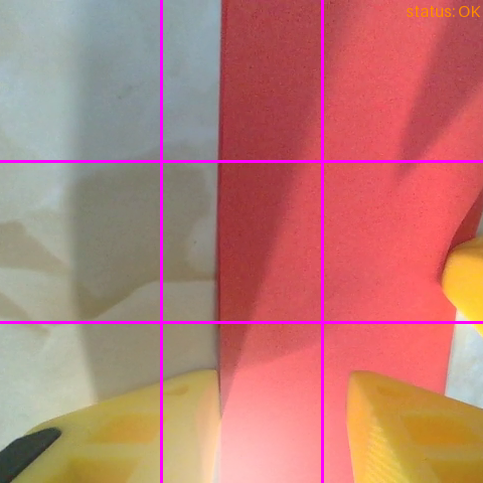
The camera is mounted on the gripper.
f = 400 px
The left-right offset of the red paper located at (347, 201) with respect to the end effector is 1.6cm to the right.
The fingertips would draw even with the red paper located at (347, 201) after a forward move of 2.3cm.
